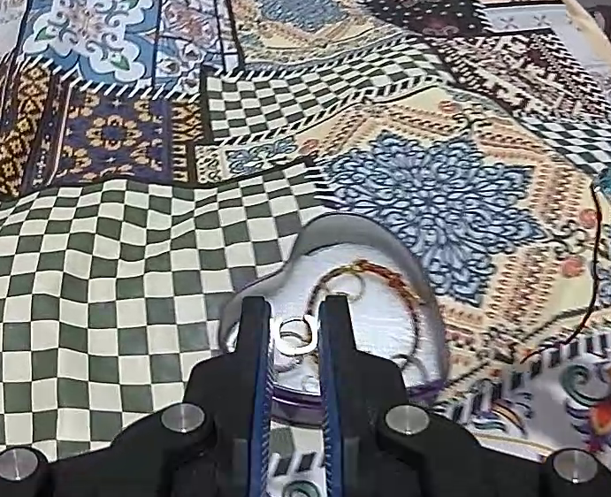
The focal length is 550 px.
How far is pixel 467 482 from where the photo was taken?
6.8 centimetres

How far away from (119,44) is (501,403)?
40.8 centimetres

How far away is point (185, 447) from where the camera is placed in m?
0.08

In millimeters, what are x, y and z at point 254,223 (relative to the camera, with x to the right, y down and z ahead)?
(-28, -14, 302)

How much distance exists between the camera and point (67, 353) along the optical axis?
0.23 metres

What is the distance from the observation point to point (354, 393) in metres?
0.09

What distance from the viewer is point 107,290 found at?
0.864 ft

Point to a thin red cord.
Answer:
(593, 262)

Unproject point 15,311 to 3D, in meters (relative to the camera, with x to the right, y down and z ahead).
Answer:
(-0.140, 0.034, 0.238)

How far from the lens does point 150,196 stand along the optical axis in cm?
32.6

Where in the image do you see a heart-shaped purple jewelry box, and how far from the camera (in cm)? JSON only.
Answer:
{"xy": [369, 257], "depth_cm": 26.4}

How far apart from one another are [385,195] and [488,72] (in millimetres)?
224

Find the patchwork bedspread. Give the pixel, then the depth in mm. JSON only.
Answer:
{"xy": [86, 262], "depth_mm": 270}

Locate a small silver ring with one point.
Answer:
(292, 333)

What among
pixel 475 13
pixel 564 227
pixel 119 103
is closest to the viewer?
pixel 564 227

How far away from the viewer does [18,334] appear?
232mm

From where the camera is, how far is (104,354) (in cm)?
24.4

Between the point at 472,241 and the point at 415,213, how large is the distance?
0.04 metres

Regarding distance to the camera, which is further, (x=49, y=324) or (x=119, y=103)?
(x=119, y=103)

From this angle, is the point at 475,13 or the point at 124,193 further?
the point at 475,13

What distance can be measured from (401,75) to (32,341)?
327 millimetres
